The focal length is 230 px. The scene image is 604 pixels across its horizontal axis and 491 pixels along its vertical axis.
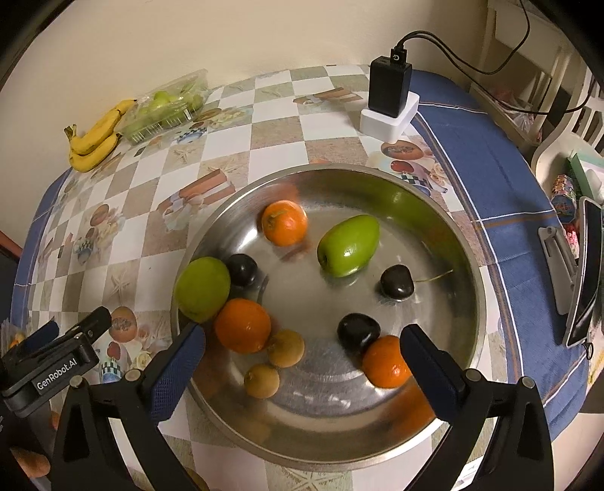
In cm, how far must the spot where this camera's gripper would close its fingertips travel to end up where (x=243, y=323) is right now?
4.3

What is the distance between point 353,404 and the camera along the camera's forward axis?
146mm

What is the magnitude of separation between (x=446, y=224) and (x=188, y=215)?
251 mm

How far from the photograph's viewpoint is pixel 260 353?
0.167 metres

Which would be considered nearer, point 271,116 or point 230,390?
point 230,390

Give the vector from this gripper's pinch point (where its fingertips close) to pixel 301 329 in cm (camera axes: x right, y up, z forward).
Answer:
(0.0, -1.7, 4.4)

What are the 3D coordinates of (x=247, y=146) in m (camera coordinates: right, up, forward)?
(-0.067, 0.142, 0.261)

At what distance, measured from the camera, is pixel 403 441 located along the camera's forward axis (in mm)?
104

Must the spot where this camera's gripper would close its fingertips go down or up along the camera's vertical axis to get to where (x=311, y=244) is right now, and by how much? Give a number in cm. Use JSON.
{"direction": "up", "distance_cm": 5.0}

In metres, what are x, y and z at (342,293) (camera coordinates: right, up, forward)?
(0.033, -0.027, 0.180)

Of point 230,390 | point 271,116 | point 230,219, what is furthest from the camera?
point 271,116

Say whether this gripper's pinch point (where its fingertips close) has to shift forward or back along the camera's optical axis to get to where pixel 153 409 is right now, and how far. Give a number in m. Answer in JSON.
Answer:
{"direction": "back", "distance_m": 0.076}

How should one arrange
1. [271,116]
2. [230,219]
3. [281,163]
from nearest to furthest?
1. [230,219]
2. [281,163]
3. [271,116]

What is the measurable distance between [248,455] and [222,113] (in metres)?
0.442

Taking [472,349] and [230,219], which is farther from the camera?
[230,219]

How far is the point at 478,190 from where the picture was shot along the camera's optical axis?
20.2 centimetres

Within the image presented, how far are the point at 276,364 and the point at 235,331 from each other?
3.7cm

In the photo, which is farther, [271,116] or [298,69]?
[298,69]

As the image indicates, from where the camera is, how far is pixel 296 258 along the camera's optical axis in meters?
0.195

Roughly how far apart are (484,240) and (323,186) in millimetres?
173

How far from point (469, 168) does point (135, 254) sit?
41.7cm

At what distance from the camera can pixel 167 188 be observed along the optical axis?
0.827ft

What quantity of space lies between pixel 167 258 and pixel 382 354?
0.217 metres

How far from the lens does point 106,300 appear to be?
204 mm

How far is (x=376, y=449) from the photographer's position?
0.107 meters

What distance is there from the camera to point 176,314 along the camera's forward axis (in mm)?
154

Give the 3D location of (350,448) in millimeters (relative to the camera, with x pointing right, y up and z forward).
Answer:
(33, -126, 115)
